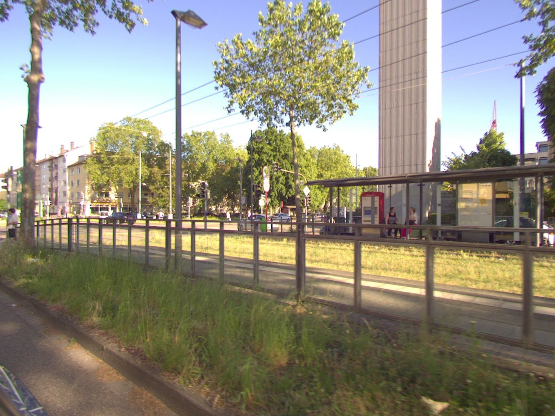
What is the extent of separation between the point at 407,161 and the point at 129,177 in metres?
56.1

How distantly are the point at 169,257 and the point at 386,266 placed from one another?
5.40m

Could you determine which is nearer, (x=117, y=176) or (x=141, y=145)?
(x=141, y=145)

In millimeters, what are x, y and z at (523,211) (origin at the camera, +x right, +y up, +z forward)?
(8591, -121, 11979)

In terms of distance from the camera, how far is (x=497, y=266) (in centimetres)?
897

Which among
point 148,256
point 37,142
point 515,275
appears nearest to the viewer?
point 515,275

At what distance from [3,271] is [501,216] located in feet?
49.0

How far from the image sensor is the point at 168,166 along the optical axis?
61.8 m

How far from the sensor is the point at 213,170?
6807 centimetres

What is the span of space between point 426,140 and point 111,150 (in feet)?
212

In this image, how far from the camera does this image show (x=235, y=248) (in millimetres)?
13499

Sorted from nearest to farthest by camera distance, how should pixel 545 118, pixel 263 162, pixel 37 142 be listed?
pixel 37 142 → pixel 545 118 → pixel 263 162

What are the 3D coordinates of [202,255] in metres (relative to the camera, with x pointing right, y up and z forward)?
(-2.45, -1.51, 11.34)

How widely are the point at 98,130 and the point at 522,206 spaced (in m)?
82.0

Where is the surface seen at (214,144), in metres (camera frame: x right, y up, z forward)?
(-13.68, 13.45, 75.31)

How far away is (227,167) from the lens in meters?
78.1

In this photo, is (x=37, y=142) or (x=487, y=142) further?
(x=487, y=142)

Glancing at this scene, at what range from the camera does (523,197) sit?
11977mm

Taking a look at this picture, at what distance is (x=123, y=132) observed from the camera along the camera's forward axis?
71.3 meters

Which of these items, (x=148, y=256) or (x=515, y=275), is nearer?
(x=515, y=275)

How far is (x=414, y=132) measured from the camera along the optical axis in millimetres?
34598

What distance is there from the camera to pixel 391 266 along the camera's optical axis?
28.7 ft

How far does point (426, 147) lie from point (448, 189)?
4916 millimetres
